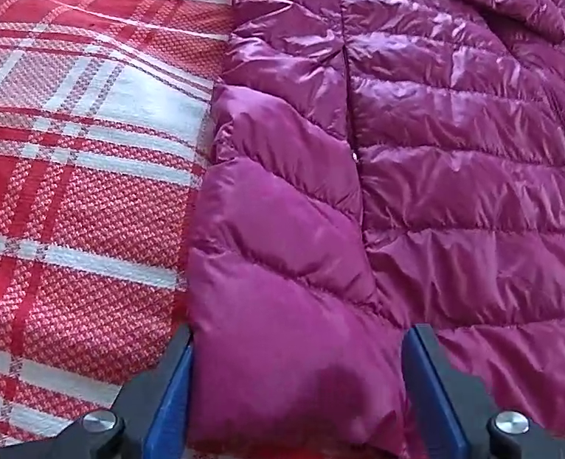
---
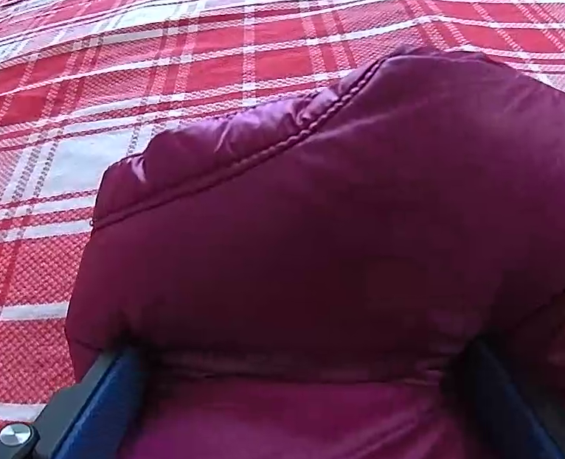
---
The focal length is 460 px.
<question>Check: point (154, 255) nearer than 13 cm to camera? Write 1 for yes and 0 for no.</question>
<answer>1</answer>
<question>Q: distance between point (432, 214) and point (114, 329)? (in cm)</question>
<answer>approx 7.8 cm</answer>
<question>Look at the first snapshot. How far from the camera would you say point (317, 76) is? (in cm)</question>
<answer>It's 21.7 cm away.</answer>
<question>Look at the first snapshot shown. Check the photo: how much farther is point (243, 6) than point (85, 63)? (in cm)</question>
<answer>That's about 5.0 cm.</answer>
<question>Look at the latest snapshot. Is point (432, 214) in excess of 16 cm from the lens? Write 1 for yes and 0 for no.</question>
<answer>0</answer>
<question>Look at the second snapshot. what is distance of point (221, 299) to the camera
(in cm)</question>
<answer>9.6 cm or so.</answer>
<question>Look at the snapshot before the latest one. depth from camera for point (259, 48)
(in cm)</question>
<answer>Point (259, 48) sits about 21.1 cm away.</answer>
